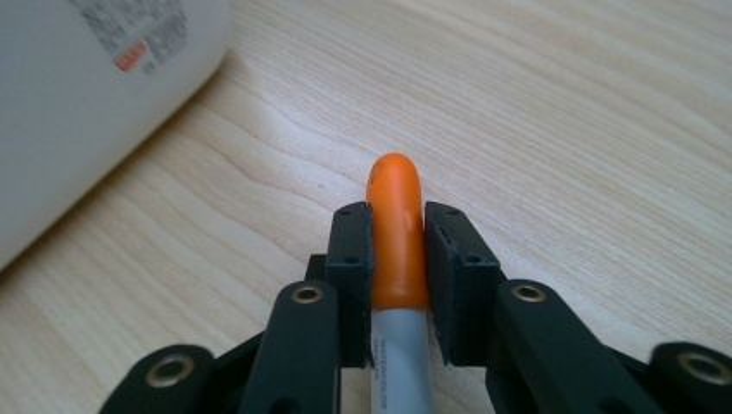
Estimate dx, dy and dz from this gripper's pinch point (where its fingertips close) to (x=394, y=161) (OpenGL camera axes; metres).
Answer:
(-0.001, 0.019, 0.006)

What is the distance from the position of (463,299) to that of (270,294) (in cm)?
6.2

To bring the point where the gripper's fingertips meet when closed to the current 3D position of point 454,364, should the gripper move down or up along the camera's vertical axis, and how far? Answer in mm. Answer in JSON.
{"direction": "down", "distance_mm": 25}

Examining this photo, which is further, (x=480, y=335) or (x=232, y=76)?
(x=232, y=76)

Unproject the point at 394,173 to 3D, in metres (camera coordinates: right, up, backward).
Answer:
(0.008, 0.009, -0.102)

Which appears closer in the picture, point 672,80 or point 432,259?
point 432,259

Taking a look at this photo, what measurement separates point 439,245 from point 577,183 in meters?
0.078

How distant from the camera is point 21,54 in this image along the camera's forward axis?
0.262ft

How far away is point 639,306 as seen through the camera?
4.39 inches

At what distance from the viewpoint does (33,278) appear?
0.112 meters

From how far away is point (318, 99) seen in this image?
0.145 meters

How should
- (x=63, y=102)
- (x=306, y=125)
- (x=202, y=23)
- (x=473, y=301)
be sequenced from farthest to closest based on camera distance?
(x=306, y=125), (x=202, y=23), (x=63, y=102), (x=473, y=301)

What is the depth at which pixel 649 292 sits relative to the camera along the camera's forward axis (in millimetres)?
113

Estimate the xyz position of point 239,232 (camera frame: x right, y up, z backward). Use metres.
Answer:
(-0.040, -0.008, -0.120)

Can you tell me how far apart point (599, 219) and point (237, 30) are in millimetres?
161

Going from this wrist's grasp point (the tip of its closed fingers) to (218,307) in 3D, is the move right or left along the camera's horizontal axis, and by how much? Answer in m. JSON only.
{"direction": "left", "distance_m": 0.052}

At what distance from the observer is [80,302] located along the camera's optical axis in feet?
0.357

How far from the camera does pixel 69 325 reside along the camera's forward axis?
10.6 cm

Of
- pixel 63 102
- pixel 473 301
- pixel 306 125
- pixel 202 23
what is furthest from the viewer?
pixel 306 125

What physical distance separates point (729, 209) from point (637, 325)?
0.057 metres

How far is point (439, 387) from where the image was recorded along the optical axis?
0.307ft

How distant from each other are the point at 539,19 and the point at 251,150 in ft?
0.460

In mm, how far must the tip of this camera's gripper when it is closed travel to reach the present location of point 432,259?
28

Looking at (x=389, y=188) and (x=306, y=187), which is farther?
(x=306, y=187)

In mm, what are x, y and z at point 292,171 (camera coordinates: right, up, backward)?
(-25, 12, -130)

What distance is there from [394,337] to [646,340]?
3.14 inches

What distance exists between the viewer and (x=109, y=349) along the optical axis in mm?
103
